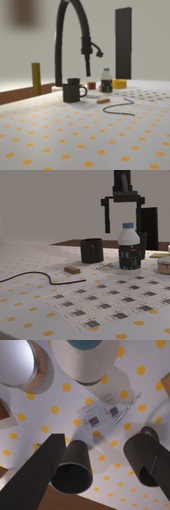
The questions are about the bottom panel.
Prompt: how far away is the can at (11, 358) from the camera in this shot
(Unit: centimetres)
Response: 14.6cm.

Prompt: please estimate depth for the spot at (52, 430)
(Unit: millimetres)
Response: 222mm.

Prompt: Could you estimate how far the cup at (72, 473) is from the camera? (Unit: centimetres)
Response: 19.8cm.

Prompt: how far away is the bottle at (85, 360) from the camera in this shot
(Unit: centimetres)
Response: 6.9cm.

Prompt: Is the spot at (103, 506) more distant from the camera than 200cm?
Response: No.

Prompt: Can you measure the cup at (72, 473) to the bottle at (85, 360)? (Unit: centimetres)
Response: 20.1cm.

